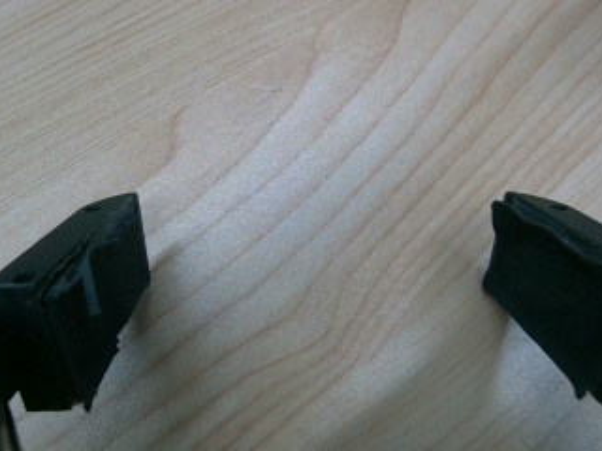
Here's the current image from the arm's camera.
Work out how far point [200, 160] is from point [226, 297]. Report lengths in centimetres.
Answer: 4.0 cm
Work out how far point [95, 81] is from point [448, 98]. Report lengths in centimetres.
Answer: 10.8 cm
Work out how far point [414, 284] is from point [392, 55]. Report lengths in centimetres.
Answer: 7.5 cm
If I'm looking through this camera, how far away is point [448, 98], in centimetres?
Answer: 12.4 cm
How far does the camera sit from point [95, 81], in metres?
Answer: 0.123 m
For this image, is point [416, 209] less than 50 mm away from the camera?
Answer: nope
